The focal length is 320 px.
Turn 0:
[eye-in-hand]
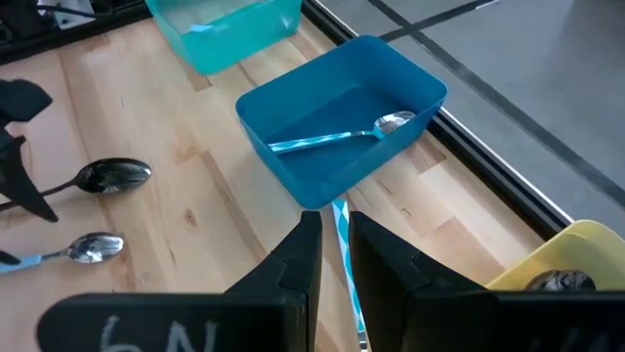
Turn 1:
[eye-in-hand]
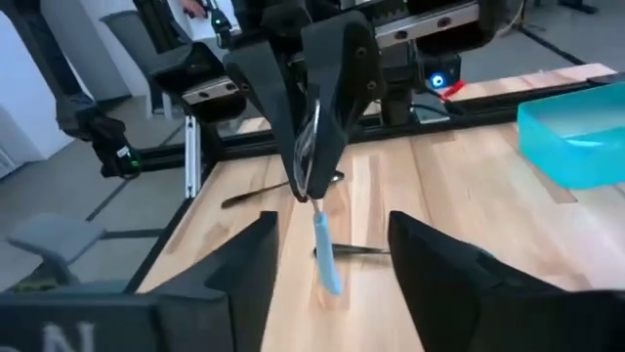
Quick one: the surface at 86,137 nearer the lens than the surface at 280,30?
nope
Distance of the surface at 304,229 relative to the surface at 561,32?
150.0 in
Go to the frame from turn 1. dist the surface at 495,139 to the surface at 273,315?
16.6 in
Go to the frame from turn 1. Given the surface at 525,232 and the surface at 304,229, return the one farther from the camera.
the surface at 304,229
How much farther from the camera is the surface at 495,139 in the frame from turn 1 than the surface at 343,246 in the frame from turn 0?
8.5 in
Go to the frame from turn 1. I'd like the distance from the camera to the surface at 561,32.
118.6 in
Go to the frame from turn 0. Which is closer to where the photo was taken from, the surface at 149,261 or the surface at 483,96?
the surface at 149,261
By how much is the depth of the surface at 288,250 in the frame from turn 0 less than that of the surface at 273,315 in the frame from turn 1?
10.1 in
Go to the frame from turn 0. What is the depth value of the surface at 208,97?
16.0 in
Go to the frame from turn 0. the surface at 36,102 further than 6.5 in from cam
yep
